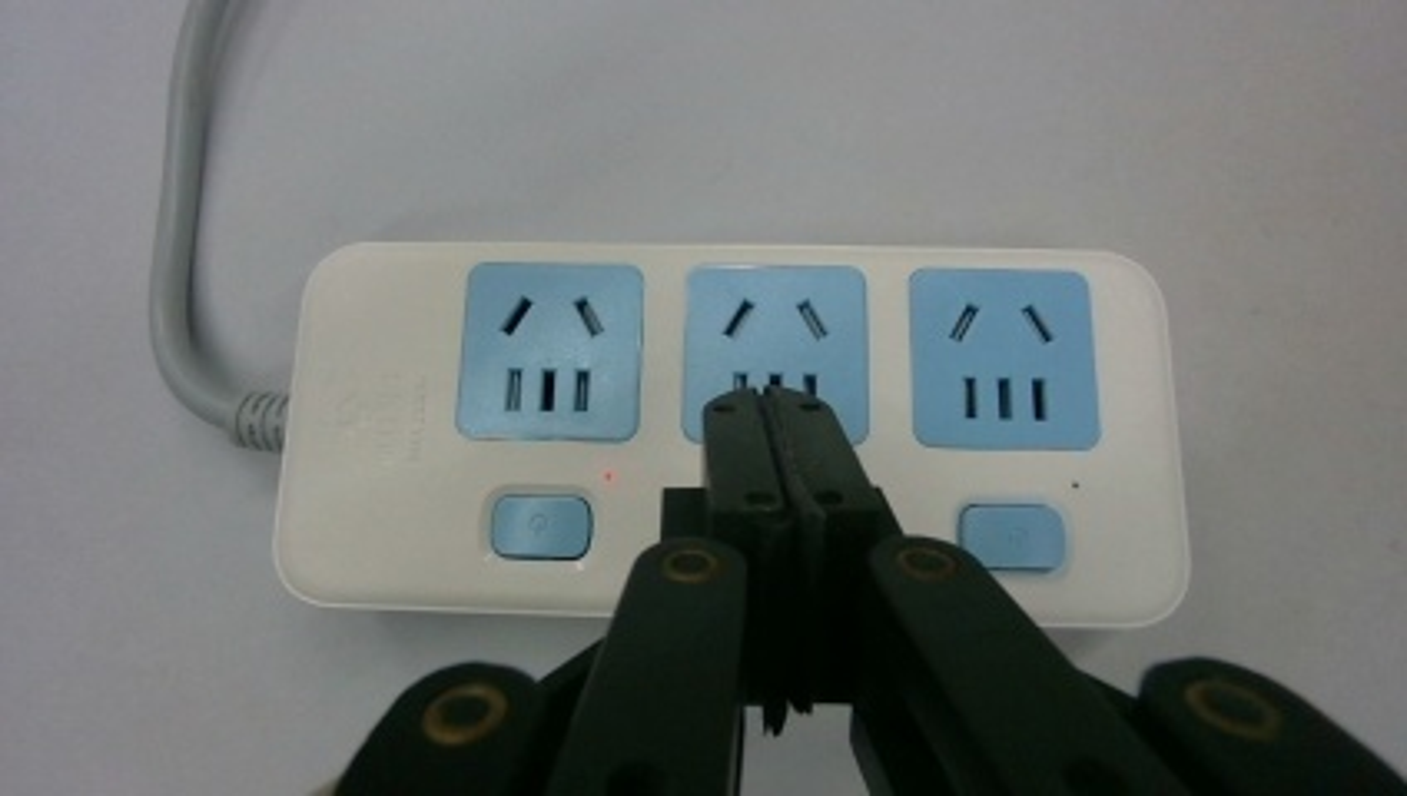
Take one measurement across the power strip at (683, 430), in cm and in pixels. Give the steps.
Actual size ≈ 16.6 cm
Edges: (289, 422), (1175, 441)
Apparent size = √((1175 - 289)² + (441 - 422)²) = 886 px
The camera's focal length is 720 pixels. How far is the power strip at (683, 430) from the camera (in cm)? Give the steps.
Depth = focal length × actual size / apparent size = 720 × 16.6 / 886 = 13.5 cm
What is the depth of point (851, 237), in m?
0.17
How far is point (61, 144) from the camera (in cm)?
17.9
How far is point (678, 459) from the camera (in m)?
0.13
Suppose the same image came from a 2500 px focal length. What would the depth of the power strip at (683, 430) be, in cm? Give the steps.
Depth = focal length × actual size / apparent size = 2500 × 16.6 / 886 = 46.8 cm
